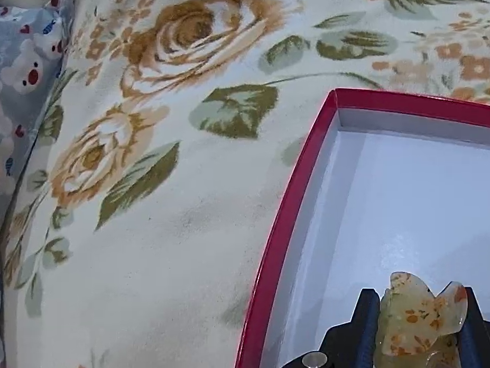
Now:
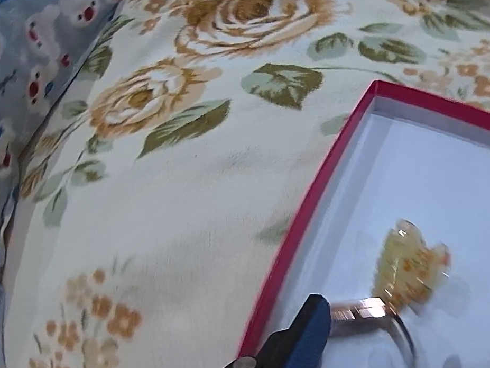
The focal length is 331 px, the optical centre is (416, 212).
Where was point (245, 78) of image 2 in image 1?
[194, 112]
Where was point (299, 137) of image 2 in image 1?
[257, 174]
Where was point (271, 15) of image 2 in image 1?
[215, 32]
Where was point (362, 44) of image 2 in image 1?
[321, 43]
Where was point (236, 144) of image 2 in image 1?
[188, 196]
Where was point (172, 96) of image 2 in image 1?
[122, 148]
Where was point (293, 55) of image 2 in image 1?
[243, 72]
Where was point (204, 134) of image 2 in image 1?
[155, 190]
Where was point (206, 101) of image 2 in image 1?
[155, 148]
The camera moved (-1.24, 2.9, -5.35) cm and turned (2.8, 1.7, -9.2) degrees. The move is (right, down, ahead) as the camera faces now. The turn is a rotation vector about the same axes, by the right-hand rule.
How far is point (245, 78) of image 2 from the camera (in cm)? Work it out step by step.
In image 1: (194, 112)
Lens distortion: too large to triangulate
Depth ~ 28.8 cm
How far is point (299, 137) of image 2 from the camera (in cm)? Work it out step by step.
In image 1: (257, 174)
Lens distortion: too large to triangulate
Depth ~ 25.7 cm
